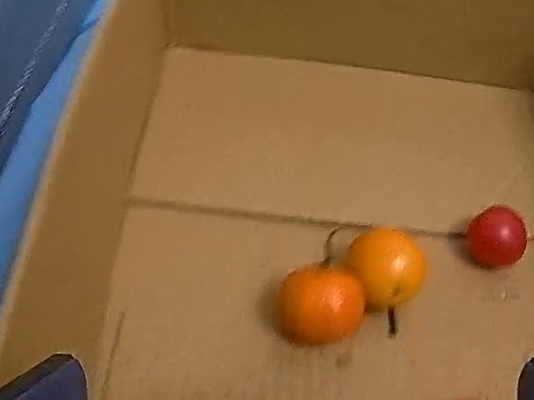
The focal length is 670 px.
- Shifting my gaze from the red fruit near (495, 235) to the small orange fruit near (321, 299) in this shot, do my eyes move left or right?
- Left.
- Would turning the camera to the left make the red fruit near (495, 235) drift toward the edge of the frame?
- Yes.
